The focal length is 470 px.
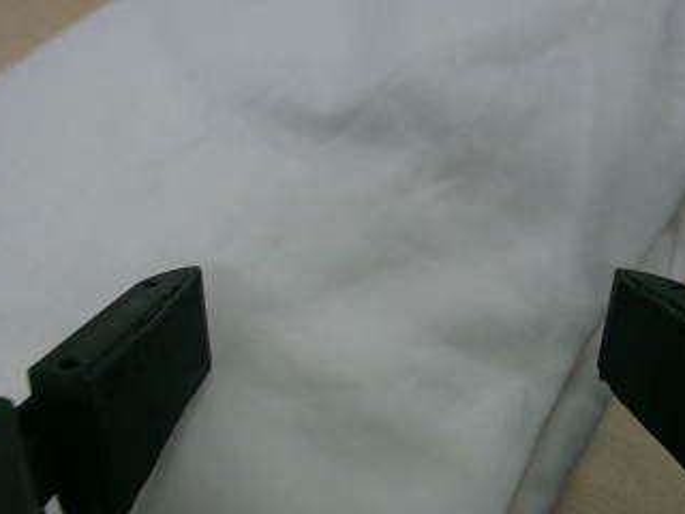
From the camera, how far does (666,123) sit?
0.16 m

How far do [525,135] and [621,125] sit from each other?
0.116 ft

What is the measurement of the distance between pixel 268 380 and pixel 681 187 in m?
0.14

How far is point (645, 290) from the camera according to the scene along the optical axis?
8.0 cm

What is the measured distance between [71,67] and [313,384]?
13.5 centimetres

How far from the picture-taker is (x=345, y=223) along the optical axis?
0.14m

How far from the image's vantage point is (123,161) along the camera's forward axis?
0.15 m

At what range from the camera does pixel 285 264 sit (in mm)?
133

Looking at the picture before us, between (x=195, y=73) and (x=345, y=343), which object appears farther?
(x=195, y=73)

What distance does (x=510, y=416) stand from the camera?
115mm

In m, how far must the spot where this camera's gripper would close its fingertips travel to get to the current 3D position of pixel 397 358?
0.02

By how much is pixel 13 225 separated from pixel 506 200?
146mm

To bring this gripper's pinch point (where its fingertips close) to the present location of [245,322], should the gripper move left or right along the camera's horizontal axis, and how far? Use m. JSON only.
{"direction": "left", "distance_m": 0.039}

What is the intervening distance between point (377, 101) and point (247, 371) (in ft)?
0.32

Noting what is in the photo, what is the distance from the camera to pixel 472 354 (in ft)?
0.40

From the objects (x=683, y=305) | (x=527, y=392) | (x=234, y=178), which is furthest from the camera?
(x=234, y=178)

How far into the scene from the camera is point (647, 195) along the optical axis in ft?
0.47

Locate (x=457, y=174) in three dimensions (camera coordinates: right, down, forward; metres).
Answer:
(0.037, -0.026, 0.147)

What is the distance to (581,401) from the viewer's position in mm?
117

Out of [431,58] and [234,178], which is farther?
[431,58]

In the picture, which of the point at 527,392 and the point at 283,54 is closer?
the point at 527,392

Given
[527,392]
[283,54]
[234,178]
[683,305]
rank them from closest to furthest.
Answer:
1. [683,305]
2. [527,392]
3. [234,178]
4. [283,54]

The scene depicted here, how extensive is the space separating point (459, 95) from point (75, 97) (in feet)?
0.42

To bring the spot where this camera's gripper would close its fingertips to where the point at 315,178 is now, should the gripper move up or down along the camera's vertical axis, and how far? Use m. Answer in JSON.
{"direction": "up", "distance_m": 0.031}

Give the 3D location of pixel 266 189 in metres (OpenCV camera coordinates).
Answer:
(-0.023, -0.021, 0.144)

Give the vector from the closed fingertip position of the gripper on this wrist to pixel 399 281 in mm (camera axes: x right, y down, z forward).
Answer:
(3, 0, 19)

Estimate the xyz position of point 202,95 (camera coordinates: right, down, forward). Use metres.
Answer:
(-0.047, -0.055, 0.160)
